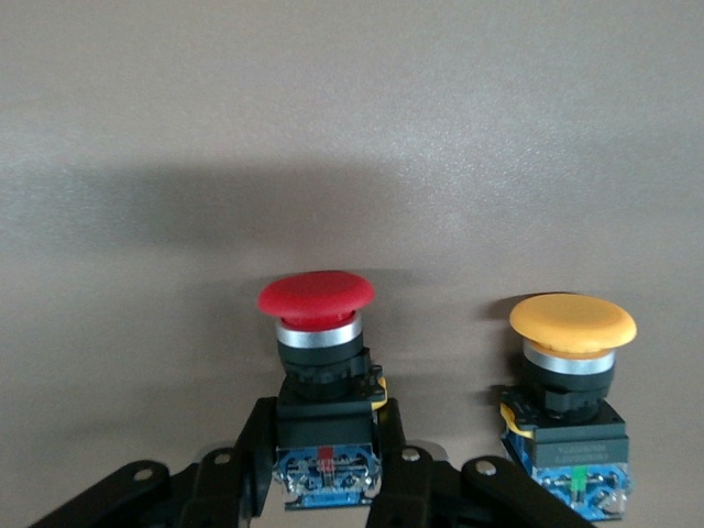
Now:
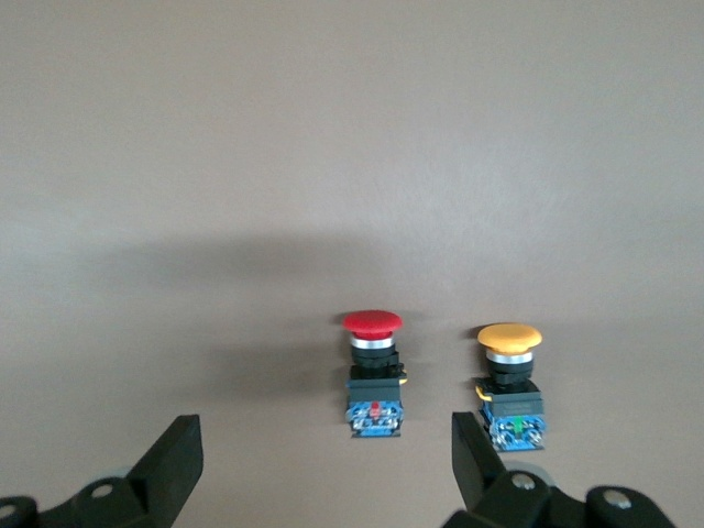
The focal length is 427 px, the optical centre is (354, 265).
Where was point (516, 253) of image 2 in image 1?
[586, 164]
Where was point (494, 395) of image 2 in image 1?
[539, 429]
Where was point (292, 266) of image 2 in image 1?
[162, 186]
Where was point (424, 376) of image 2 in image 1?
[408, 383]
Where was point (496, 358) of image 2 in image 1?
[547, 361]
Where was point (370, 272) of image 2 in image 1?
[311, 197]
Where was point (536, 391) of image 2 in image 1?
[616, 420]
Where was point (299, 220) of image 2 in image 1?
[172, 93]
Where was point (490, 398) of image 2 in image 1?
[530, 434]
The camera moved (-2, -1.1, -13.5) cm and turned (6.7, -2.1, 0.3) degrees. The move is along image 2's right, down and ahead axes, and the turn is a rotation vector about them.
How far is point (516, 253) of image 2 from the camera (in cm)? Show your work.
Match in image 1: (586, 164)
Lens distortion: small
Corrected for the turn = (586, 164) rotated by (-6.7, 2.1, -0.3) degrees = (601, 213)
Shift in x = 601 - 516 = 85 px
Pixels from centre = 601 - 354 = 247 px
Depth = (focal length · move right - pixels from centre · move ahead) / shift = (427 · (-2) - 247 · (-13.5)) / 85 = (-854 - (-3334.5)) / 85 = 2480.5 / 85 = 29.2 cm
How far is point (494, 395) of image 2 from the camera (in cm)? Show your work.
Match in image 1: (539, 429)
Lens distortion: small
Corrected for the turn = (539, 429) rotated by (-6.7, 2.1, -0.3) degrees = (570, 492)
Shift in y = 492 - 395 = 97 px
Pixels from centre = 492 - 265 = 227 px
Depth = (focal length · move down - pixels from centre · move ahead) / shift = (427 · (-1.1) - 227 · (-13.5)) / 97 = (-469.7 - (-3064.5)) / 97 = 2594.8 / 97 = 26.8 cm
